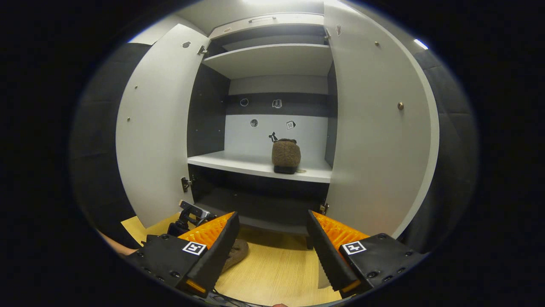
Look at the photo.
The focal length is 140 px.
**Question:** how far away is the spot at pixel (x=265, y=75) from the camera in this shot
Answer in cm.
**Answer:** about 55.1 cm

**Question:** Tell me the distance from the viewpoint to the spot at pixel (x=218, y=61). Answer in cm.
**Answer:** about 37.3 cm

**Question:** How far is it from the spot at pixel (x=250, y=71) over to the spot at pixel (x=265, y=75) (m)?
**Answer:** about 0.082 m

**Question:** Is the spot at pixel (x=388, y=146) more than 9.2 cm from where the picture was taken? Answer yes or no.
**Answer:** yes

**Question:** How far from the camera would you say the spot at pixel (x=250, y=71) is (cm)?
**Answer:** about 50.2 cm

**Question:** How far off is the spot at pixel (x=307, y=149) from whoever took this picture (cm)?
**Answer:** about 58.5 cm

